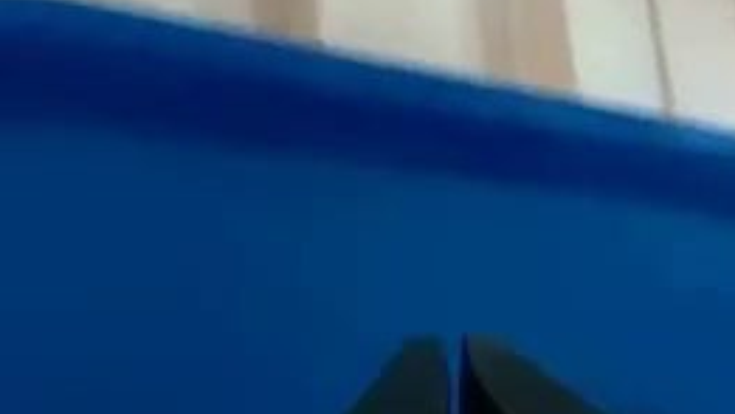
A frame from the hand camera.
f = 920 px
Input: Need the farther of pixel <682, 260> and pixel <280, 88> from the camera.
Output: pixel <682, 260>
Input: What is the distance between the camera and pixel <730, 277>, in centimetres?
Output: 28.5 centimetres
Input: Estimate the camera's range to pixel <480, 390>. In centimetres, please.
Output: 8.9 centimetres
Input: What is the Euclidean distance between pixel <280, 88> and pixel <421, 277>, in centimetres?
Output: 6.1 centimetres
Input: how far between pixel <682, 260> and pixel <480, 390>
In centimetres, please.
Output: 20.7 centimetres
